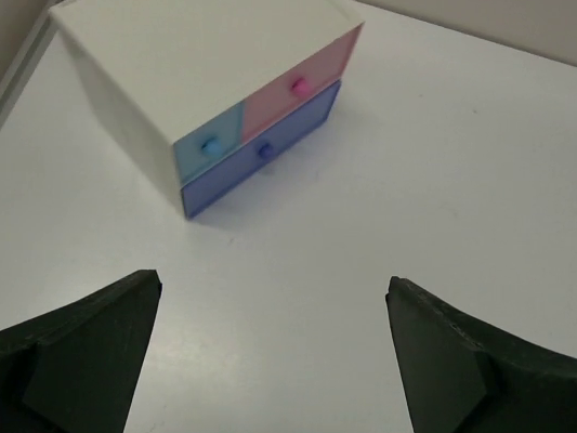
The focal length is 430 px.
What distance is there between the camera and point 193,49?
0.372 meters

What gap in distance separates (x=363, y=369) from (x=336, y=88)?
0.311m

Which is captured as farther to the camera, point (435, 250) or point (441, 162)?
point (441, 162)

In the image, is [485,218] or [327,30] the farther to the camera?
[485,218]

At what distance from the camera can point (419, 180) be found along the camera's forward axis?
54.2 centimetres

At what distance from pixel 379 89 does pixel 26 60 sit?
457 millimetres

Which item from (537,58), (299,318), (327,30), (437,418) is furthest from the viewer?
(537,58)

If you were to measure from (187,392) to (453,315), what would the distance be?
14.42 inches

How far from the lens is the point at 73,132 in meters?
0.500

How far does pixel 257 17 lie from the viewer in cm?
39.6

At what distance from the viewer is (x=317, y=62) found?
411 millimetres

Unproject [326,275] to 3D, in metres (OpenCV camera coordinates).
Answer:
(0.042, 0.066, 0.474)

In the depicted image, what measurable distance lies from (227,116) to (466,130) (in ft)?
1.212

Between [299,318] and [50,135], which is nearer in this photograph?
[299,318]

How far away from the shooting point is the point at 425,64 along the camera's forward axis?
24.56 inches

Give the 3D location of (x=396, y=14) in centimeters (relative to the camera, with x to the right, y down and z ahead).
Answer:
(16.4, -30.6, 65.6)

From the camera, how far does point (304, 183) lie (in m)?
0.517

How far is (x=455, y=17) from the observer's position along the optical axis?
66.8 cm

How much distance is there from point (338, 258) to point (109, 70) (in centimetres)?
29.4

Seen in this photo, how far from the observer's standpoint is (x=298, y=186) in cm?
51.3

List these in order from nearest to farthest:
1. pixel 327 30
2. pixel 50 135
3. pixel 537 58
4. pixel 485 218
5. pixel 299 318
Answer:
pixel 327 30
pixel 299 318
pixel 50 135
pixel 485 218
pixel 537 58

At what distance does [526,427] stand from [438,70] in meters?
0.637

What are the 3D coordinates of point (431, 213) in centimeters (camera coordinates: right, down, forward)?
(17.6, -0.3, 52.5)
